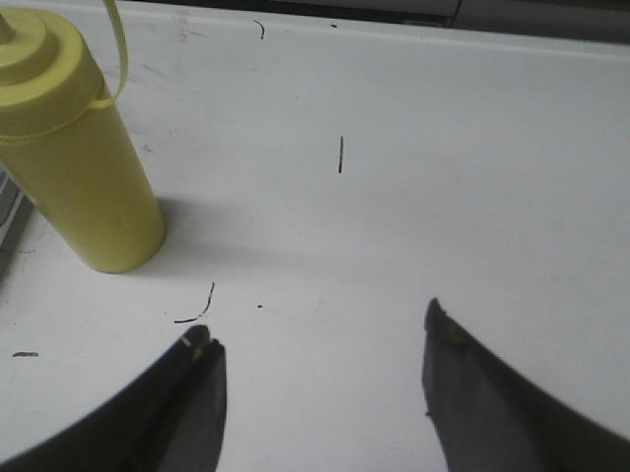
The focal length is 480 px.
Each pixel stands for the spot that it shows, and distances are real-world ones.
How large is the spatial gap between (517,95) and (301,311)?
0.283 meters

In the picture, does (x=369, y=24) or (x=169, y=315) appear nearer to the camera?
(x=169, y=315)

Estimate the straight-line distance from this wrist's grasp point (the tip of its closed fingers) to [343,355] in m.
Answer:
0.208

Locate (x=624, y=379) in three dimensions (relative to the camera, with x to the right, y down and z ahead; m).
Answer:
(0.204, 0.101, 0.318)

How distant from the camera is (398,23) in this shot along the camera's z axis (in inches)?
19.23

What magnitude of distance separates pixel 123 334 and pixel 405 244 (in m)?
0.204

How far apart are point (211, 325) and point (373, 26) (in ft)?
1.080

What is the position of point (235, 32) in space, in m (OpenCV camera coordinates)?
(-0.072, -0.182, 0.463)

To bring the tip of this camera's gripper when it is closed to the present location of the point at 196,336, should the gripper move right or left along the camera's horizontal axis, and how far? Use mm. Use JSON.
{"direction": "left", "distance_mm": 28}

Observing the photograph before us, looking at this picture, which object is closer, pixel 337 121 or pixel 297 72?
pixel 337 121

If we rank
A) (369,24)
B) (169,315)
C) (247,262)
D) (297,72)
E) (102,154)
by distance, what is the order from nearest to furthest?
1. (102,154)
2. (169,315)
3. (247,262)
4. (297,72)
5. (369,24)

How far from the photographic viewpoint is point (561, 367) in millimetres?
320

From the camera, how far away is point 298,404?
0.984 feet

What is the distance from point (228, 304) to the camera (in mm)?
330

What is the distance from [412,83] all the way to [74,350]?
0.346 meters

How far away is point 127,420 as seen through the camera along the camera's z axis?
0.074m

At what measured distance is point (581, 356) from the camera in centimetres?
32.4

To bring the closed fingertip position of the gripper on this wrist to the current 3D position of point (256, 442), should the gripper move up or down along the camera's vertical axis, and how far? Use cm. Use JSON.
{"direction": "down", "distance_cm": 9.7}

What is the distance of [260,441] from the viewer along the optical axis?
0.289 meters

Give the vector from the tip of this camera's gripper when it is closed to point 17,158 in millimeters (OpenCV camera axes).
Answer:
(-136, -62, 104)

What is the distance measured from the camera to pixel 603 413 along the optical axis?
30.7 centimetres

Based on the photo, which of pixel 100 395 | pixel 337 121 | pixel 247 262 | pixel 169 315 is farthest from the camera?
pixel 337 121

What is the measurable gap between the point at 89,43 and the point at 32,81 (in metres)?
0.280

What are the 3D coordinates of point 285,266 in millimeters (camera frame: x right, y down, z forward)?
(-19, 30, 346)

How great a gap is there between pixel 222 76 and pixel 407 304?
257 millimetres

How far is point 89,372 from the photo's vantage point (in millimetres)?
302
